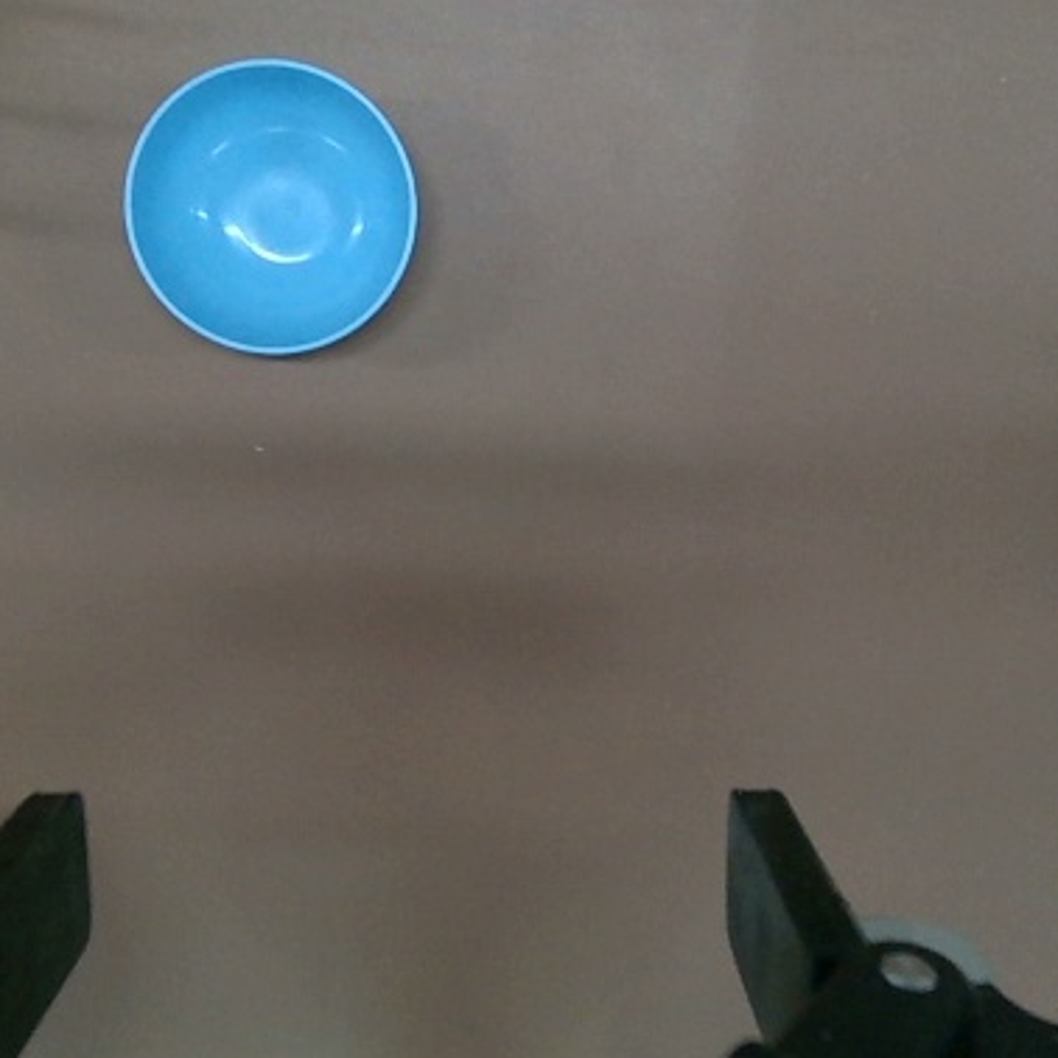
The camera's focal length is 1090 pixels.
Which vertical line of a 3x3 composition grid lies farther from the blue bowl near (267, 208): left or right? Format: JSON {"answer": "right"}
If the hand sits mid-frame, which side of it, right or left, has less room to spare because of the blue bowl near (267, 208)? Format: JSON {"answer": "left"}
